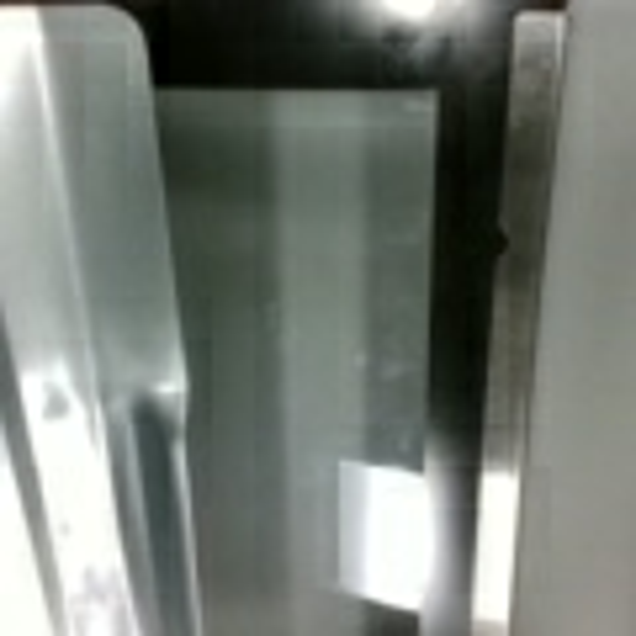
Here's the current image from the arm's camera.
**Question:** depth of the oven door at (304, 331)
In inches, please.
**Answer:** ~11.0 inches

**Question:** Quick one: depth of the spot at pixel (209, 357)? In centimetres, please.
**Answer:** ~28.5 centimetres

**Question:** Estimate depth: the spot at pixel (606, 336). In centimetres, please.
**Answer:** ~26.4 centimetres

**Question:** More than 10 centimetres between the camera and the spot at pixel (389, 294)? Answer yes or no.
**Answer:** yes

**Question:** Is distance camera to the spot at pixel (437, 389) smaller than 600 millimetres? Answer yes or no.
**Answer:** yes

